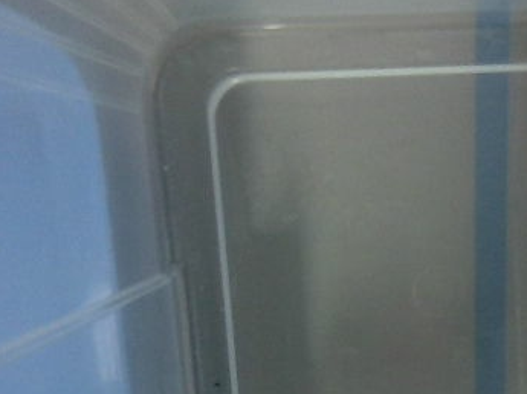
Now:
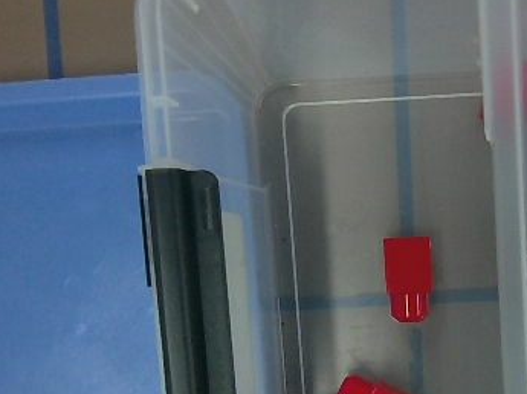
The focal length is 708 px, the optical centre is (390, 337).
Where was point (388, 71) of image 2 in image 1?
[463, 2]
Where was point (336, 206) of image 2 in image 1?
[334, 315]
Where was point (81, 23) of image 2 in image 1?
out of view
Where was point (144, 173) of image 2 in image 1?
out of view
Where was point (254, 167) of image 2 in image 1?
[139, 231]
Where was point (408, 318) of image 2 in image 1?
out of view
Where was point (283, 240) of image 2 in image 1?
[214, 386]
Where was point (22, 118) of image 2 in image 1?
out of view
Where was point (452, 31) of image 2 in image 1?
out of view
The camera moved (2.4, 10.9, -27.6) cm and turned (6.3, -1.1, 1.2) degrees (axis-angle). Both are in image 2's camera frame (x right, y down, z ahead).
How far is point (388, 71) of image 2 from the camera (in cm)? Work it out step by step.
In image 1: (463, 2)
Lens distortion: small
Without the rotation = (463, 2) rotated by (-6.3, 1.1, -1.2) degrees = (467, 91)
Parallax in x = 467 - 388 = 79 px
Pixels from centre = 467 - 390 = 77 px
Depth = (focal length * move right - pixels from centre * move ahead) / parallax = (708 * 2.4 - 77 * (-27.6)) / 79 = (1699.2 - (-2125.2)) / 79 = 3824.4 / 79 = 48.4 cm
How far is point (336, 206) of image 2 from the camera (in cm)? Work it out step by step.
In image 1: (334, 315)
Lens distortion: small
Without the rotation = (334, 315) rotated by (-6.3, 1.1, -1.2) degrees = (348, 394)
Parallax in y = 394 - 206 = 188 px
Pixels from centre = 394 - 337 = 57 px
Depth = (focal length * move down - pixels from centre * move ahead) / parallax = (708 * 10.9 - 57 * (-27.6)) / 188 = (7717.2 - (-1573.2)) / 188 = 9290.4 / 188 = 49.4 cm
